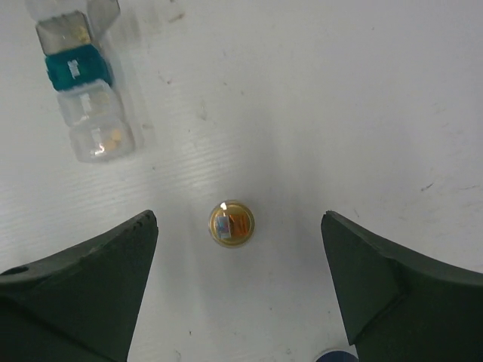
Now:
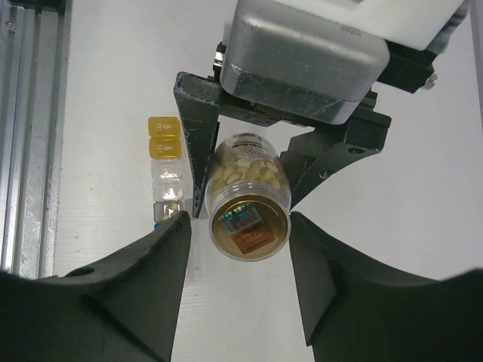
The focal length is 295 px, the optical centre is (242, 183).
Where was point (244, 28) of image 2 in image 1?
moved
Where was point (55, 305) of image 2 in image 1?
on the gripper
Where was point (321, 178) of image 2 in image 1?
moved
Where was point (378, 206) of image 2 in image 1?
out of view
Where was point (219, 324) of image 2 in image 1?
[203, 205]
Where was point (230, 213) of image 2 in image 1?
moved
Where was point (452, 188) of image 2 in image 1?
out of view
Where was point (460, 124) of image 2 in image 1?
out of view
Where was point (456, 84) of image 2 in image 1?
out of view
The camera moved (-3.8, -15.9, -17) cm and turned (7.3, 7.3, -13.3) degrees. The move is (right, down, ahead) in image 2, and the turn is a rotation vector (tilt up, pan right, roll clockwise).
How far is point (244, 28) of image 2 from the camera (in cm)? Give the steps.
Match in image 1: it moved, so can't triangulate
Depth by eye ≈ 6.9 cm
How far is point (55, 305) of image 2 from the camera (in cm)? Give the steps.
Match in image 1: it moves with the camera, so can't triangulate
Depth by eye ≈ 4.7 cm
